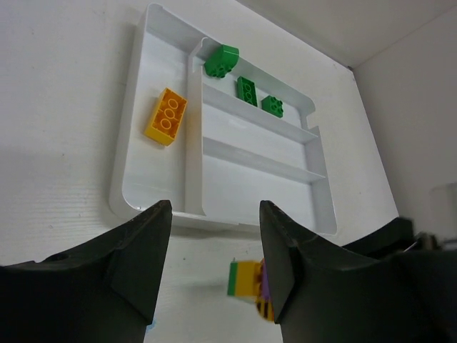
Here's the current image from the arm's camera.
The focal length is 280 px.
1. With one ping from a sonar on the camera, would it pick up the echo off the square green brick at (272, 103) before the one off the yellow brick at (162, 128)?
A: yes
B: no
B
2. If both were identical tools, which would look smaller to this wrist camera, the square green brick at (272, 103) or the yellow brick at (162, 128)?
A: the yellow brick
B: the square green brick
B
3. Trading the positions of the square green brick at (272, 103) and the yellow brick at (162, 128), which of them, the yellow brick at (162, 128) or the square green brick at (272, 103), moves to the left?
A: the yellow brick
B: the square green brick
B
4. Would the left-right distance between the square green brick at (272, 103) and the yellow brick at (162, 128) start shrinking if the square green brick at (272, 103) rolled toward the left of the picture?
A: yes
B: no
A
